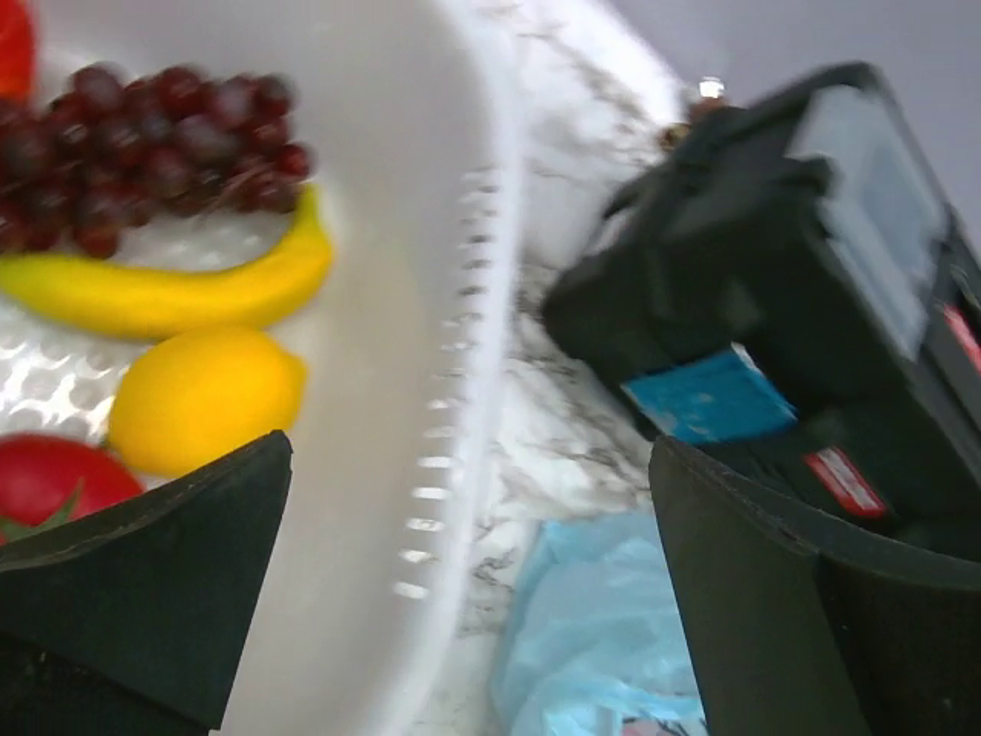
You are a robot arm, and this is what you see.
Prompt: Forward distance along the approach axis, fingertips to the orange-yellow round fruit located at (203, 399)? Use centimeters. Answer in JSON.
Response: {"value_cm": 8.3}

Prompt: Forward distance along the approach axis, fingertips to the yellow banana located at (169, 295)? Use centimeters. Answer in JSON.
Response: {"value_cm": 12.7}

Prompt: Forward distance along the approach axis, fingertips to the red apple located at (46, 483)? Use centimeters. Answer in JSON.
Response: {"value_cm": 3.6}

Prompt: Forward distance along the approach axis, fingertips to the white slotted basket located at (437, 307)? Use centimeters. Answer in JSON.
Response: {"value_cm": 11.2}

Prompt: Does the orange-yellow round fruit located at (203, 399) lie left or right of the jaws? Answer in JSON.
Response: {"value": "left"}

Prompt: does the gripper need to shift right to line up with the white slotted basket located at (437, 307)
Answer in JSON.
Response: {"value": false}

